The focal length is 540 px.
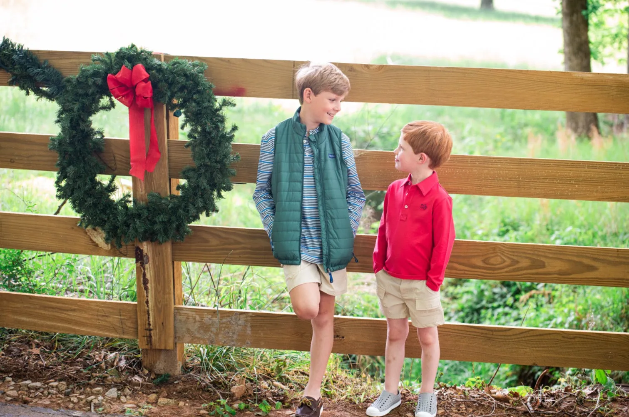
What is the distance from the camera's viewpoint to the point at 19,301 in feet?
11.1

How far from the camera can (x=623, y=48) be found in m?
11.6

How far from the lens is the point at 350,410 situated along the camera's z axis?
3074 millimetres

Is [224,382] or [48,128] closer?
[224,382]

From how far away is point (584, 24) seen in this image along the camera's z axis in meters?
8.20

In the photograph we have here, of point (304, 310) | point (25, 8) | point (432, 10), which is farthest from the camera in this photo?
point (432, 10)

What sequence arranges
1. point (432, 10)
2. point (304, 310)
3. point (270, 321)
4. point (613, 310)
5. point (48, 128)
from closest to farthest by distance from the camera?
point (304, 310) < point (270, 321) < point (613, 310) < point (48, 128) < point (432, 10)

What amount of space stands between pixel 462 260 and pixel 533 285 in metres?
2.91

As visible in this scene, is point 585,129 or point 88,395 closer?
point 88,395

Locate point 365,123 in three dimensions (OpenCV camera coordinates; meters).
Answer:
(0.90, -1.49, 9.40)

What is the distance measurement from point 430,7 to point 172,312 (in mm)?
20497

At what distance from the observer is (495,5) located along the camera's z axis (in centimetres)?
2181

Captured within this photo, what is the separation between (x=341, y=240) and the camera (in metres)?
2.77

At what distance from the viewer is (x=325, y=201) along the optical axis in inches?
108

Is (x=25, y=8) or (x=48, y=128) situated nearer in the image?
(x=48, y=128)

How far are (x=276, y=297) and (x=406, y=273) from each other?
5.11ft

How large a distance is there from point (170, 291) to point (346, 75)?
1.63 metres

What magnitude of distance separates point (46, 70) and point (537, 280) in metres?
3.03

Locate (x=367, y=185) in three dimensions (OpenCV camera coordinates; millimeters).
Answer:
(305, -134, 3068)

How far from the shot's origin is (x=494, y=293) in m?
5.71

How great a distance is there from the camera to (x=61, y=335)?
12.0ft

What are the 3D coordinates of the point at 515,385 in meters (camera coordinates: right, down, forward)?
(1.78, 1.56, 4.74)

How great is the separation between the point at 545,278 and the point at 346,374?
1.37 metres
